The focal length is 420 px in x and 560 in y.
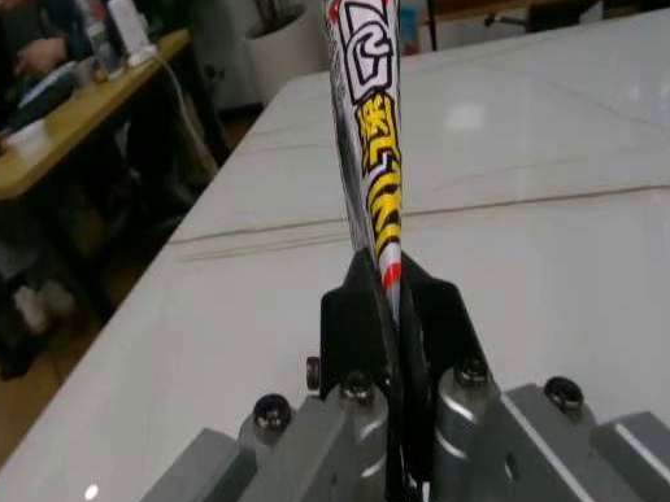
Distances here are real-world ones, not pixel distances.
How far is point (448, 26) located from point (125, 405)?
1.84 metres

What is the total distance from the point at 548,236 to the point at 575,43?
32.2 centimetres

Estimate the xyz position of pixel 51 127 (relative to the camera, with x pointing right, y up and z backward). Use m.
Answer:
(-0.847, 0.276, -1.255)

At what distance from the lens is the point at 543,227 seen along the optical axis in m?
0.38

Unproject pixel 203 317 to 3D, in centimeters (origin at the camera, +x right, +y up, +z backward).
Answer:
(-14.2, -5.4, -45.2)

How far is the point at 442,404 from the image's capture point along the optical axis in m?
0.09

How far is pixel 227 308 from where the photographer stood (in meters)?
0.45

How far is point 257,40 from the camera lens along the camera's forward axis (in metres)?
2.21

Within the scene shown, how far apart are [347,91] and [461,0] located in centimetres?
192.9

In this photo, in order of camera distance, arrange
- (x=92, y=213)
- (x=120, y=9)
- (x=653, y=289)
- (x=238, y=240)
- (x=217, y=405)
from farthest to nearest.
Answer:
1. (x=92, y=213)
2. (x=120, y=9)
3. (x=238, y=240)
4. (x=217, y=405)
5. (x=653, y=289)

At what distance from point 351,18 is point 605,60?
21.21 inches

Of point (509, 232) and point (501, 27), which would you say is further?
point (501, 27)

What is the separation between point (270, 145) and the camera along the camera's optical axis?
671 millimetres

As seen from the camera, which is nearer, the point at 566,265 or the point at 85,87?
the point at 566,265

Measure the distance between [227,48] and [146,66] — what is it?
1550mm

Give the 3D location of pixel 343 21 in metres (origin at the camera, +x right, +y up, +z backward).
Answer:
(0.003, 0.052, -0.128)

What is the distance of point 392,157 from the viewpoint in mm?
128

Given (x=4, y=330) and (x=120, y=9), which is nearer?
(x=120, y=9)

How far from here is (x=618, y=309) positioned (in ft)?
1.02

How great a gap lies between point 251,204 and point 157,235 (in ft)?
5.87

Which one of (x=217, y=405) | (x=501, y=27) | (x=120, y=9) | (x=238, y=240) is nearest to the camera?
(x=217, y=405)

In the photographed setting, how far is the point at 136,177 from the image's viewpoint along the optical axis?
2081 millimetres

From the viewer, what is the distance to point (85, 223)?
2.07m
